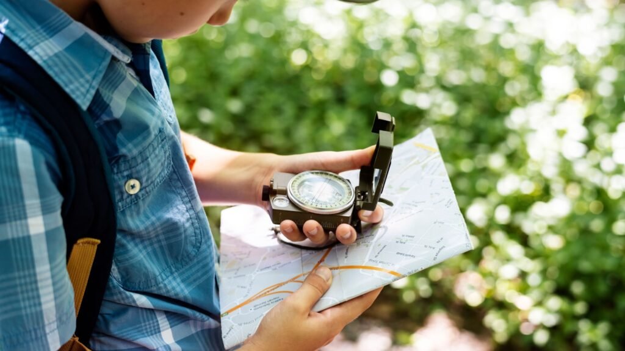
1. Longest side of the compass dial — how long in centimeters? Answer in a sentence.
It's 5.2 centimeters long.
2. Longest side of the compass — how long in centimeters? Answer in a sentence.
It's 10.5 centimeters long.
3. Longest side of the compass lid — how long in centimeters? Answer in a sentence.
It's 7.5 centimeters long.
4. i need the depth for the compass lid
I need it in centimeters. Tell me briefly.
Close to 68.2 centimeters.
